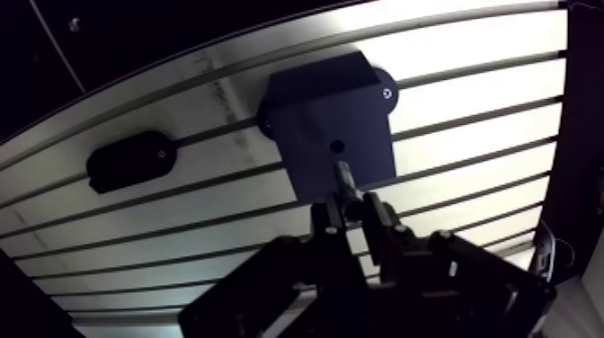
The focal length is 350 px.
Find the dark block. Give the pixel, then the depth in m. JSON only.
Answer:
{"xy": [315, 98], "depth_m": 0.207}

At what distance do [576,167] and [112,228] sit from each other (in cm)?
219.9

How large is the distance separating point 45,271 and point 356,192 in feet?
1.71

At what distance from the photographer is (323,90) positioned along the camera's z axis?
0.699 feet

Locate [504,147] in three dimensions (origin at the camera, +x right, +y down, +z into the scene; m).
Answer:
(0.223, -0.025, 0.306)

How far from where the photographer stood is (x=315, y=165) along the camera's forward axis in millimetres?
233

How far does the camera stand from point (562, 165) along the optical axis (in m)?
1.49

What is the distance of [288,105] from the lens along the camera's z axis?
0.21 m

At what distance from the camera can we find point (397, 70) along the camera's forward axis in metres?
0.26

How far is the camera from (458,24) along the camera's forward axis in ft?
0.78

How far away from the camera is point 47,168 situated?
1.041 ft

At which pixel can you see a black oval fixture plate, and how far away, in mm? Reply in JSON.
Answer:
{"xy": [130, 160], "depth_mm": 298}

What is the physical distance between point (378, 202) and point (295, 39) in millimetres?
150

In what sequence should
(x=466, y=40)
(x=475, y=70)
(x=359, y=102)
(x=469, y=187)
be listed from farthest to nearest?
1. (x=469, y=187)
2. (x=475, y=70)
3. (x=466, y=40)
4. (x=359, y=102)

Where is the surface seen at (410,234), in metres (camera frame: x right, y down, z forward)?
(0.050, 0.025, 0.134)

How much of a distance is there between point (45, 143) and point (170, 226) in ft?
0.56

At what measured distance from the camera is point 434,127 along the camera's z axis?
298 millimetres

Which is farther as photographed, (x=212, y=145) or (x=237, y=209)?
(x=237, y=209)
